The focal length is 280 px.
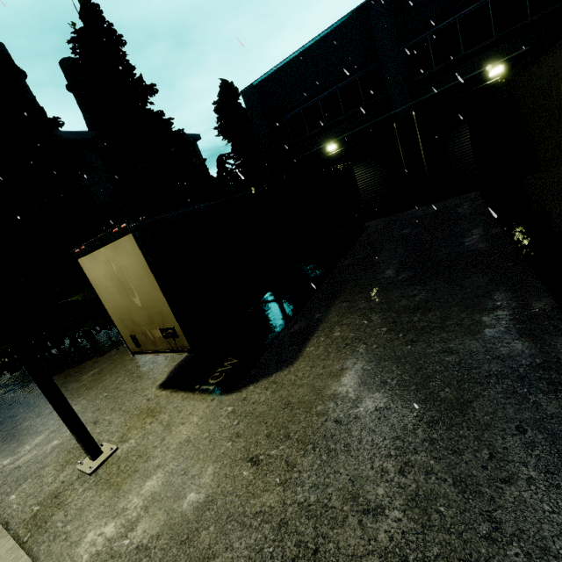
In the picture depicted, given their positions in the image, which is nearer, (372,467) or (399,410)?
(372,467)

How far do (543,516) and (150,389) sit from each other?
7.11 meters

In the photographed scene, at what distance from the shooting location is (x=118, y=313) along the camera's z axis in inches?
230

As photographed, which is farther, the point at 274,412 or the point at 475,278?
the point at 475,278

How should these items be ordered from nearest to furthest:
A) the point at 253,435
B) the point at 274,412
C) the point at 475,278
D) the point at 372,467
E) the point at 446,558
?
the point at 446,558 → the point at 372,467 → the point at 253,435 → the point at 274,412 → the point at 475,278

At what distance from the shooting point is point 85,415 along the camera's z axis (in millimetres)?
6871

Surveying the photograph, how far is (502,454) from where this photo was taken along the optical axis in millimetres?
2777

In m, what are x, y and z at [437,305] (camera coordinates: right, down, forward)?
(3.19, 0.49, 5.72)

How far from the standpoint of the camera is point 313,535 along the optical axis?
8.95 ft

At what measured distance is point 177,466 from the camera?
4203mm

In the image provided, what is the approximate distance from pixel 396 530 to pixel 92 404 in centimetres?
772

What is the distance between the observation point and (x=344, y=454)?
11.1ft

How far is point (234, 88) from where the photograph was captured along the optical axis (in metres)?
20.3

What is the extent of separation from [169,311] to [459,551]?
468cm

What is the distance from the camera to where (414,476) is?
289 cm

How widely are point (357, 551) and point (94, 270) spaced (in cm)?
598

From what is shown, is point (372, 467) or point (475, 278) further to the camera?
point (475, 278)

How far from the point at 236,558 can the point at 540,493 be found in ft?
9.30

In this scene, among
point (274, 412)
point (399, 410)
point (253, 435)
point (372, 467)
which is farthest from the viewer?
point (274, 412)

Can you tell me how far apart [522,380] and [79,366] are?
13.4 m

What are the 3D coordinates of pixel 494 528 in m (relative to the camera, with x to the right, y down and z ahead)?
(1.75, 2.02, 2.30)

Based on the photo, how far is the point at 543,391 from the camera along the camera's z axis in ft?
10.6

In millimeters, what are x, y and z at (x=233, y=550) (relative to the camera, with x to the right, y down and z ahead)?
(-488, 2742, 2863)
